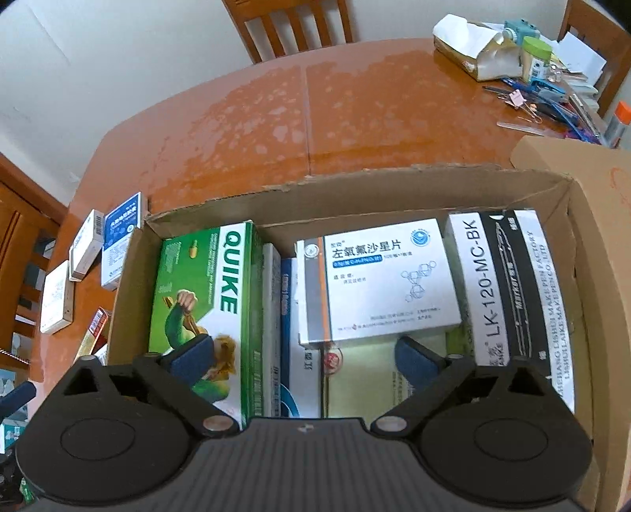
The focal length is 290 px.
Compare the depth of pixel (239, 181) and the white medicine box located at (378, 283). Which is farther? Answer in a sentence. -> Measured from the camera, the farther of pixel (239, 181) and the white medicine box located at (378, 283) is pixel (239, 181).
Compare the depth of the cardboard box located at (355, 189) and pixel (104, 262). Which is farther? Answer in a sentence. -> Measured from the camera, the farther of the cardboard box located at (355, 189) and pixel (104, 262) is pixel (104, 262).
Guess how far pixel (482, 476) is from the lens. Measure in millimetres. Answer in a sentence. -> From the viewpoint of this photo, pixel (482, 476) is 36 millimetres away.
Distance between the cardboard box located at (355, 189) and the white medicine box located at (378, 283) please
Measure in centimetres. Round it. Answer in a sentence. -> The actual distance between the cardboard box located at (355, 189) and the white medicine box located at (378, 283) is close to 5 centimetres.
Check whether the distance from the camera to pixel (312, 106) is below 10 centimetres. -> Nope.
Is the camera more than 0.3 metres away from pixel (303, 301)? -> Nope.
